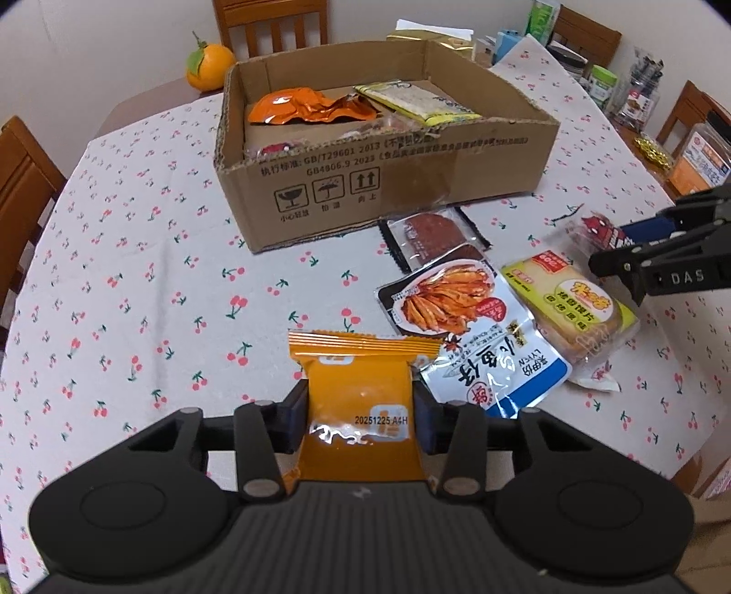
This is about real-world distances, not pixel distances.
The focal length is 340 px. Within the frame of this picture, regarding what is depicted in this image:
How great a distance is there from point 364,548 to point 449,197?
0.809 ft

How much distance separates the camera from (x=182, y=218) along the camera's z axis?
0.261 meters

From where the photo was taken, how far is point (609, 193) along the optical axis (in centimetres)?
28.6

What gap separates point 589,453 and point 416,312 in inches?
5.95

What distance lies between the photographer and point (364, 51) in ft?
1.088

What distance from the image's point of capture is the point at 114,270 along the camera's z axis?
0.769 feet

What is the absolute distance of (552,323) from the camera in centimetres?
17.0

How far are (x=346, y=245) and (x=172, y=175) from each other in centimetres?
21.5

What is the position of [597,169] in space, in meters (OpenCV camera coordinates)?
(0.280, -0.163, 0.308)

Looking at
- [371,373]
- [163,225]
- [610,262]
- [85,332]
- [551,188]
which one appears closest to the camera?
[371,373]

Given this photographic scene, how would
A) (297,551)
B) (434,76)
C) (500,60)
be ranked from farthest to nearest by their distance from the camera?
1. (500,60)
2. (434,76)
3. (297,551)

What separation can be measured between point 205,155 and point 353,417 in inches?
12.42

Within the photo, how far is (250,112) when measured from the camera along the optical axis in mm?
332

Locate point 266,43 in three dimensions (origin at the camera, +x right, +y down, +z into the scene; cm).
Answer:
(-33.4, -92.4, 89.3)

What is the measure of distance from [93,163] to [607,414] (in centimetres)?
62.2

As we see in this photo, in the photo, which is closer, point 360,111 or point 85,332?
point 85,332

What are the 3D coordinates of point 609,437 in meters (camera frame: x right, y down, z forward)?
(0.160, 0.084, 0.164)

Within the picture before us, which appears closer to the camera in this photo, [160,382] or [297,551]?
[297,551]

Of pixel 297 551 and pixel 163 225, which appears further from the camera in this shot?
pixel 163 225

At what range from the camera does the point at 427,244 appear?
236 mm

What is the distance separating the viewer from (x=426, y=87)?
368mm

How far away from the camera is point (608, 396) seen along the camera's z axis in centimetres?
17.9

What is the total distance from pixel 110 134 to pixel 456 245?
53.3cm
